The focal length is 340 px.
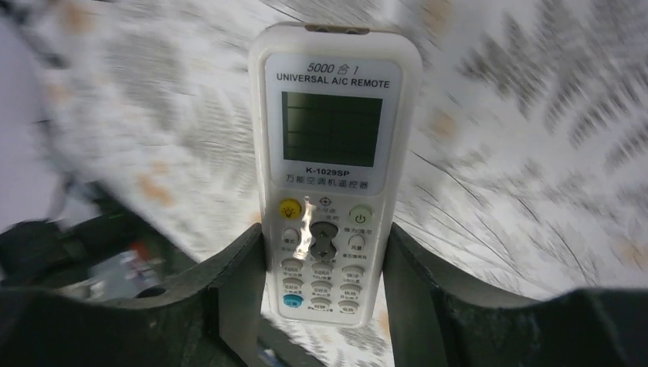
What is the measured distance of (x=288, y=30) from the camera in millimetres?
85

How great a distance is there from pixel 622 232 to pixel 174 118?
1.134ft

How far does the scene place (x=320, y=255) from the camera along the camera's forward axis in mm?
123

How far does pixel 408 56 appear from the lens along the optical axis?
0.280 ft

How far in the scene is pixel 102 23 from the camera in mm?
339

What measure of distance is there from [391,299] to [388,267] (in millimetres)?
14

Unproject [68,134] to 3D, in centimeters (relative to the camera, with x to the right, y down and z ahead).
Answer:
(-38.4, -7.3, 50.1)

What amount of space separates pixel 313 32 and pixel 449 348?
0.078 meters

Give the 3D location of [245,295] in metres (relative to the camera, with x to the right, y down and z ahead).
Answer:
(-0.025, 0.035, 0.105)

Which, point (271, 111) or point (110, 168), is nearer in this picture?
point (271, 111)

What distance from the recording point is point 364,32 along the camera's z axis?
0.281ft

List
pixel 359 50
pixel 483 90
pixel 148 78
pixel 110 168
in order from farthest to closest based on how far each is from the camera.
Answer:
1. pixel 110 168
2. pixel 148 78
3. pixel 483 90
4. pixel 359 50

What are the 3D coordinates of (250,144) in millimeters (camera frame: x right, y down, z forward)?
(-60, -32, 277)

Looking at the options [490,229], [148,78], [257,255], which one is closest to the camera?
[257,255]

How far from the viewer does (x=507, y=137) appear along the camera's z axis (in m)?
0.167

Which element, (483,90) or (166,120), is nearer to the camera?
(483,90)

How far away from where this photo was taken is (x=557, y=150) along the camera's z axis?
157 millimetres

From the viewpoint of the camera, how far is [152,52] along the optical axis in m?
0.309

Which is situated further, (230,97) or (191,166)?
(191,166)

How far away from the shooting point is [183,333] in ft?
0.200

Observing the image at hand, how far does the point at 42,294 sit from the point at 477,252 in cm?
20.5

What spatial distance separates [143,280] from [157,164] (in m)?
0.256

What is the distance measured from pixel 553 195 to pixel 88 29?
45.0cm
